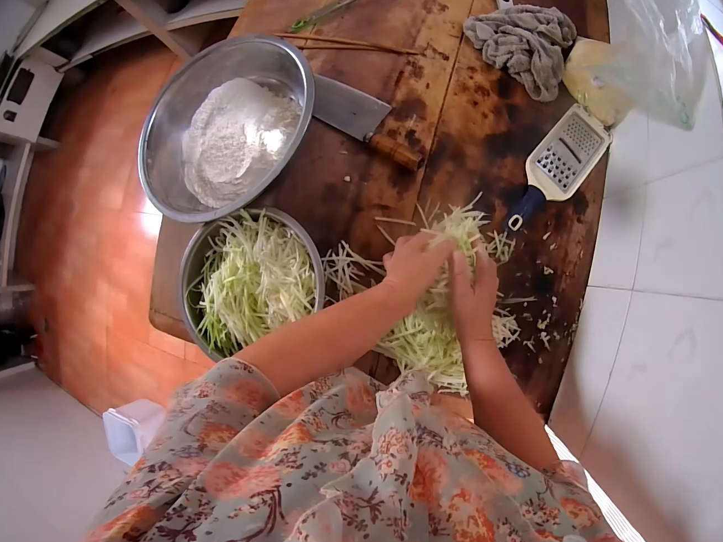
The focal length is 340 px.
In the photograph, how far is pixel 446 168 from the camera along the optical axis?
0.497 m

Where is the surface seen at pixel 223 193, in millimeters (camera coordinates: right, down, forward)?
(-224, -128, 510)

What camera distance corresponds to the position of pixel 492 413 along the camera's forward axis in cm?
33.6

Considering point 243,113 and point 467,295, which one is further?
point 243,113

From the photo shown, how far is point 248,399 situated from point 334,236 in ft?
0.992

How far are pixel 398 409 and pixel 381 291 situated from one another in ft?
0.576

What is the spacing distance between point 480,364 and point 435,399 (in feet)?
0.533

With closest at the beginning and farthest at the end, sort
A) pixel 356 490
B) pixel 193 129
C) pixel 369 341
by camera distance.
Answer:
1. pixel 356 490
2. pixel 369 341
3. pixel 193 129

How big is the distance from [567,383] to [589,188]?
328 mm

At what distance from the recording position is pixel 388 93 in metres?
0.506

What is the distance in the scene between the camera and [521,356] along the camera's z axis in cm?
47.9

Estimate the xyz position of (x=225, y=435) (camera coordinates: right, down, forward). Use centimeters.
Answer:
(-10.1, 11.1, 20.7)

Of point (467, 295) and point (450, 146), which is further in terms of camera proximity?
point (450, 146)

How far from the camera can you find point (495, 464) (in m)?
0.188

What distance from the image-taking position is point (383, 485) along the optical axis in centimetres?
14.7

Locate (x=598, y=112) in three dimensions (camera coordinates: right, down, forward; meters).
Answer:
(0.381, -0.287, 0.429)

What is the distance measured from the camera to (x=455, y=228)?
0.428 metres

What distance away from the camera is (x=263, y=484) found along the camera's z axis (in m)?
0.147

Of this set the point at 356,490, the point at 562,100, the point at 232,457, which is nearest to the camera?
the point at 356,490

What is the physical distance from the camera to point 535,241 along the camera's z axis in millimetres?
474

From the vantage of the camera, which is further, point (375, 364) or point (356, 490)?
point (375, 364)

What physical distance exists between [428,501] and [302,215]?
44.0 centimetres

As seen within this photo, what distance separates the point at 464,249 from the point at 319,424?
0.282 meters
